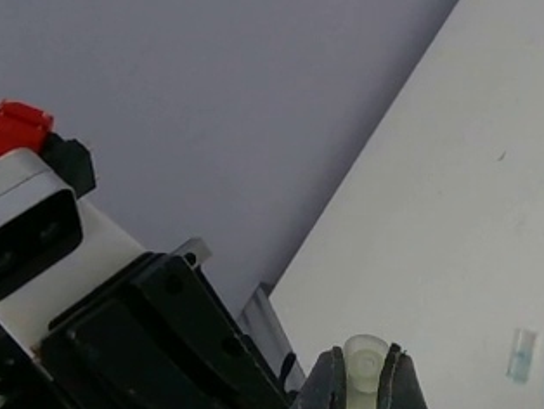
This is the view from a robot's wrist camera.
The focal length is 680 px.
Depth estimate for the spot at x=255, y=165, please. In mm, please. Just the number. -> 827
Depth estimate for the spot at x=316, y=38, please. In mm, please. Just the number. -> 785
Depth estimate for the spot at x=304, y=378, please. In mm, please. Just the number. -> 730
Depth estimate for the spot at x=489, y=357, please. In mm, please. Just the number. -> 518
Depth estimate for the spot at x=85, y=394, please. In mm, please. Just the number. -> 258
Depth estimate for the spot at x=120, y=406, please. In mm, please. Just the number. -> 260
